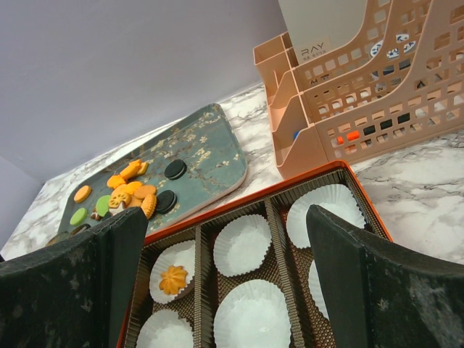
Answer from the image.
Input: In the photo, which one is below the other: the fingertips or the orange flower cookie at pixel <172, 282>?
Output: The orange flower cookie at pixel <172, 282>.
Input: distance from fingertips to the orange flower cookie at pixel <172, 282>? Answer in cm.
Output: 28.5 centimetres.
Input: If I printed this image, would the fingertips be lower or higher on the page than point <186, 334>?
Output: Higher.
